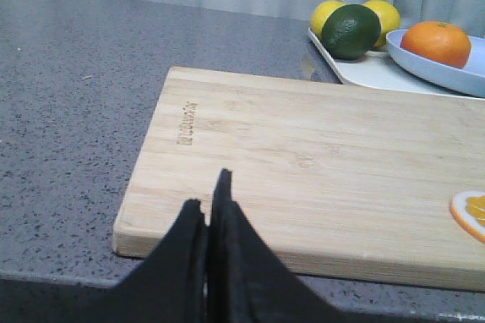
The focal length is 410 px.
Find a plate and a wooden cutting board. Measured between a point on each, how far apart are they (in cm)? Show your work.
Plate: pixel (466, 80), depth ≈ 43.5 cm
Wooden cutting board: pixel (348, 173), depth ≈ 26.1 cm
Offset across the image ≈ 19.6 cm
Depth offset = 43.5 − 26.1 = 17.4 cm
Distance = √(offset across the image² + depth offset²) = √(19.6² + 17.4²) = 26.2 cm
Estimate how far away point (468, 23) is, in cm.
74.9
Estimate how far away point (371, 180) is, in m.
0.26
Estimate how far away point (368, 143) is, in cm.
30.3
